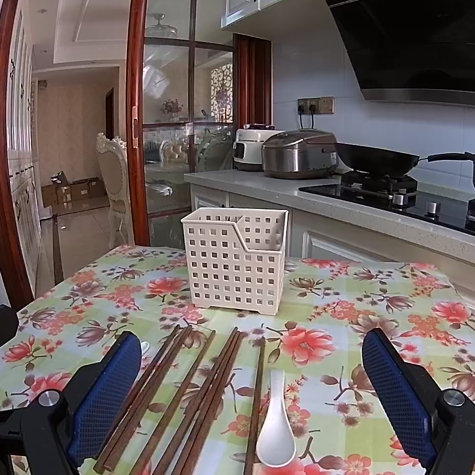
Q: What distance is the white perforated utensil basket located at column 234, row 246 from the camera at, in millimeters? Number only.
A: 444
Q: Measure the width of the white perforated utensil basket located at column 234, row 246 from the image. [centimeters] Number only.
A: 14.7
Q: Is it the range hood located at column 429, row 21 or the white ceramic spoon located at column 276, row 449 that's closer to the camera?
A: white ceramic spoon
